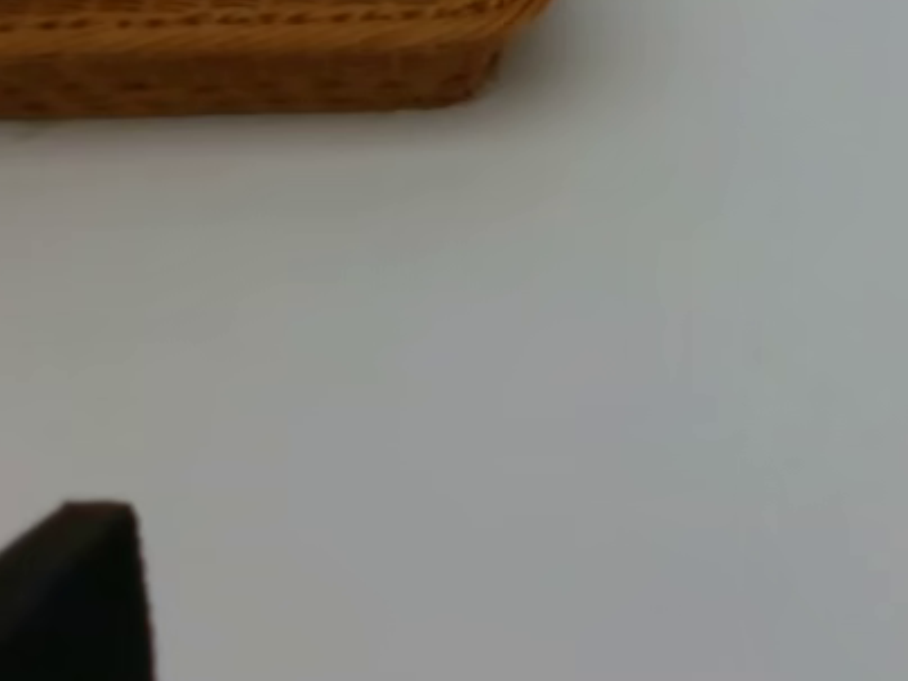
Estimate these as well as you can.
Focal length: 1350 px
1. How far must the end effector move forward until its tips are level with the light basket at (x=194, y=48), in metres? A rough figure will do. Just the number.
0.37
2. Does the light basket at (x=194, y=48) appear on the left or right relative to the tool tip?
left
